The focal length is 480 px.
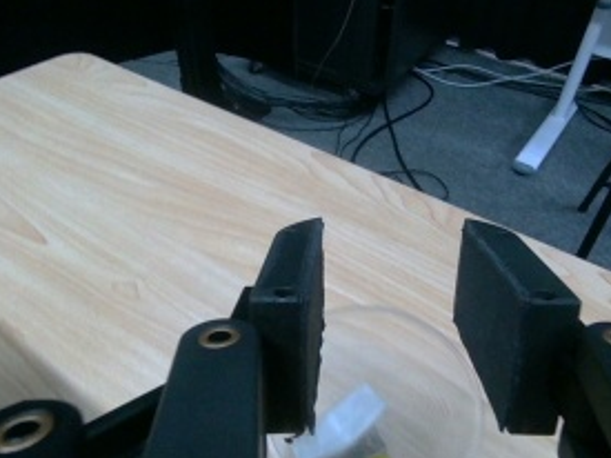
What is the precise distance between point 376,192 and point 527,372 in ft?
0.979

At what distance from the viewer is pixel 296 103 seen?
1652mm

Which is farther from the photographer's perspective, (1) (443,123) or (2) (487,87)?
(2) (487,87)

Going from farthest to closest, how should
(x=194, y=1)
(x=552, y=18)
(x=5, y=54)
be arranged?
1. (x=552, y=18)
2. (x=194, y=1)
3. (x=5, y=54)

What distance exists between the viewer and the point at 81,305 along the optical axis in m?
0.291

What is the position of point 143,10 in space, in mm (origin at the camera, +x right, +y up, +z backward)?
(-419, 570, -1301)

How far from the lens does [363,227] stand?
0.338 metres

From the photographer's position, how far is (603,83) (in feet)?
5.566

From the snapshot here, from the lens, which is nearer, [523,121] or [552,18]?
[523,121]

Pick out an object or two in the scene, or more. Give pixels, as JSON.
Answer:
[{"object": "tea bag", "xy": [352, 445]}, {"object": "clear plastic cup", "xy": [436, 412]}]

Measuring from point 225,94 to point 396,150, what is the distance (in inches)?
24.74

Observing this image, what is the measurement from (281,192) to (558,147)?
1.382 m

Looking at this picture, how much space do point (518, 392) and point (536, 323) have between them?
0.041ft

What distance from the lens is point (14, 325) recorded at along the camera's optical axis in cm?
28.2

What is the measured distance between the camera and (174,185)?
372mm

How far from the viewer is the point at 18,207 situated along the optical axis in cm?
35.5

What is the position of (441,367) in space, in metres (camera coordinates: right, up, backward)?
(0.074, -0.076, -0.257)

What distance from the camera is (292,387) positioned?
0.075 m
